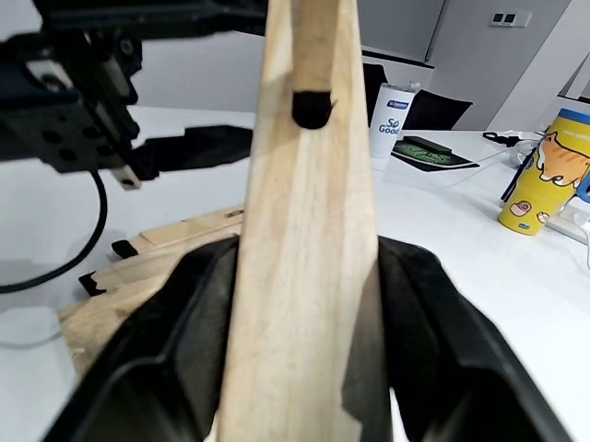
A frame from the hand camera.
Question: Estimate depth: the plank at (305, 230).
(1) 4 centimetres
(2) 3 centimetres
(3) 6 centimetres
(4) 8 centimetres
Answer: 4

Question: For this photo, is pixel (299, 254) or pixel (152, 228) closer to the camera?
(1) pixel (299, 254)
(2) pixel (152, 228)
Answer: 1

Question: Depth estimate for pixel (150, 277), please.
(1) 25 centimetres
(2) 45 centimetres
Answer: 1

